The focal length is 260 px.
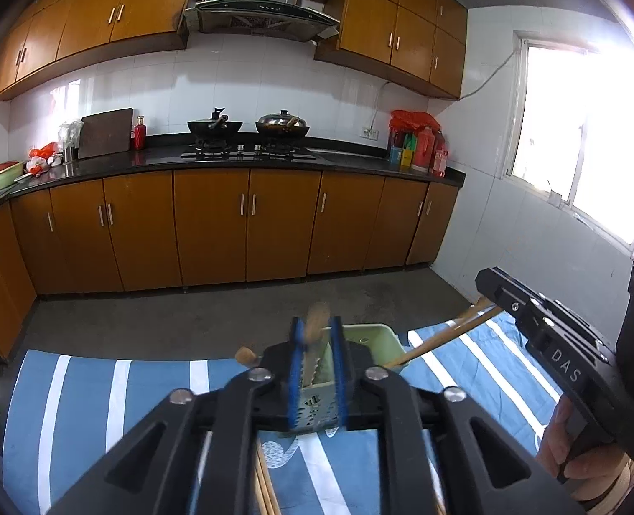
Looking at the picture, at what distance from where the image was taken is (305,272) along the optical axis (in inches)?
63.93

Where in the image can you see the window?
(577, 128)

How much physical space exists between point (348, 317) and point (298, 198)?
28.23 inches

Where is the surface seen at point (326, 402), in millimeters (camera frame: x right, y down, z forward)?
(9, 147, 230)

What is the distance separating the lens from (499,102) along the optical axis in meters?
1.251

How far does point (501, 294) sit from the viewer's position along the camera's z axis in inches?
5.93

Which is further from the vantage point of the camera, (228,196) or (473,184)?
(473,184)

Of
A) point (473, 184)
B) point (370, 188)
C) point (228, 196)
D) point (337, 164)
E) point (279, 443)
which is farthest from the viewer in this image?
point (473, 184)

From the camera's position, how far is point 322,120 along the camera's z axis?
5.548 feet

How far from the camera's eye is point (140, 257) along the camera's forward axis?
1139 millimetres

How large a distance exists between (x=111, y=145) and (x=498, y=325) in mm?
2106

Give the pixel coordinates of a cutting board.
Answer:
[105,133]

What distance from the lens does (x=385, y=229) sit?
5.451 feet

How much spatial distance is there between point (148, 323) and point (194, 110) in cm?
132.4

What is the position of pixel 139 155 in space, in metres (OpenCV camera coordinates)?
(-0.999, -0.582, 1.115)

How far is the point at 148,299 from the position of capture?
4.100 ft

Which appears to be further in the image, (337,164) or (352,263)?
(352,263)

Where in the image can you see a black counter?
(351, 159)

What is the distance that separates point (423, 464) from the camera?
0.040 m

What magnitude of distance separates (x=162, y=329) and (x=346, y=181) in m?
1.263
